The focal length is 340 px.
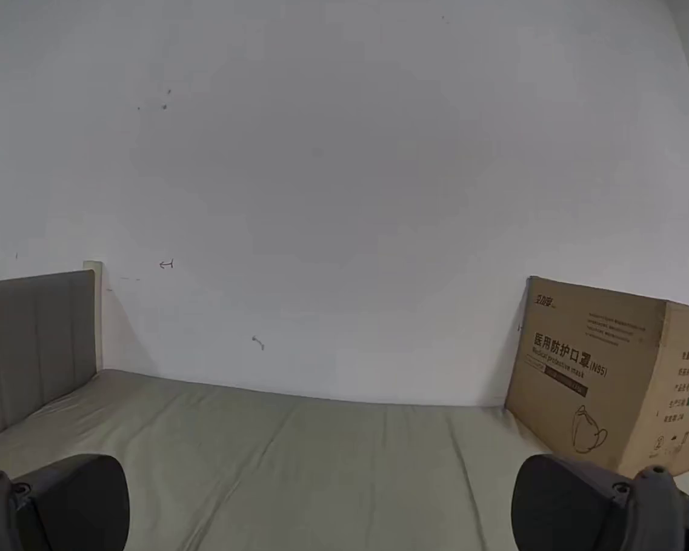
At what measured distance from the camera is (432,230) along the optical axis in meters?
1.10

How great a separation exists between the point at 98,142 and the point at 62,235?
366 mm

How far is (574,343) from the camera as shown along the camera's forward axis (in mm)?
864

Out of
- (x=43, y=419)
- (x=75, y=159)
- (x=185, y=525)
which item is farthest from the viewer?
(x=75, y=159)

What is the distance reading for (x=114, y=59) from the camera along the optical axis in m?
0.95

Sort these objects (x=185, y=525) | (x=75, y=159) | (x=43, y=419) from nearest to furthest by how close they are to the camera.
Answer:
(x=185, y=525) < (x=43, y=419) < (x=75, y=159)

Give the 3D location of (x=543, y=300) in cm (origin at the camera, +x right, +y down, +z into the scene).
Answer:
(68.3, 7.6, 105.9)

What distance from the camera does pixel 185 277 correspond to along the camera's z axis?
1.04m

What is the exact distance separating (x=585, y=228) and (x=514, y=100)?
553 millimetres

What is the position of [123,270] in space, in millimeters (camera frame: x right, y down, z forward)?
(-745, -28, 1014)

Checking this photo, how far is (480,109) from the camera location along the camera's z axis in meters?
1.09

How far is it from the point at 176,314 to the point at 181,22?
108.2 centimetres

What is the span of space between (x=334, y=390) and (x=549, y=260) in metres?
0.91

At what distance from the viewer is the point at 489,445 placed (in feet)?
2.80

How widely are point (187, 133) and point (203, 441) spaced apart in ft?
3.08

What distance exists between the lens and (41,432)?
541 mm

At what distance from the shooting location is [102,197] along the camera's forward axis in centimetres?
98.8

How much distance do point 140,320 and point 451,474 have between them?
105.6 centimetres

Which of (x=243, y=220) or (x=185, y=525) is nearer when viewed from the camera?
(x=185, y=525)

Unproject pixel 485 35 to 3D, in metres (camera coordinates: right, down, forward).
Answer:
(0.558, -0.932, 1.067)

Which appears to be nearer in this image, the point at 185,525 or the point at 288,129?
the point at 185,525

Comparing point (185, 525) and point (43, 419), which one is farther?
point (43, 419)

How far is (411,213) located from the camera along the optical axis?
109.2 centimetres
